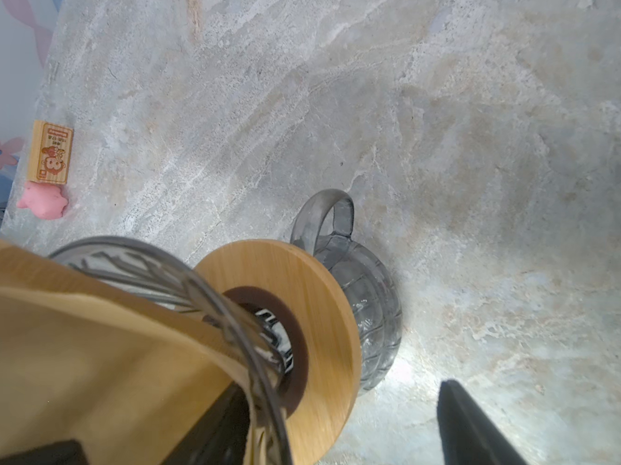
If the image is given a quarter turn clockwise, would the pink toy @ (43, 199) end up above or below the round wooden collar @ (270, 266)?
above
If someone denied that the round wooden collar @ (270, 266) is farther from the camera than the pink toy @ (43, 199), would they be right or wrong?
right
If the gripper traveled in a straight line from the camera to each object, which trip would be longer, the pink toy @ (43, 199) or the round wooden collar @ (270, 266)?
the pink toy
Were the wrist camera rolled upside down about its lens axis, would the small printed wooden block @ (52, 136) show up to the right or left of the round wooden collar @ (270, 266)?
right
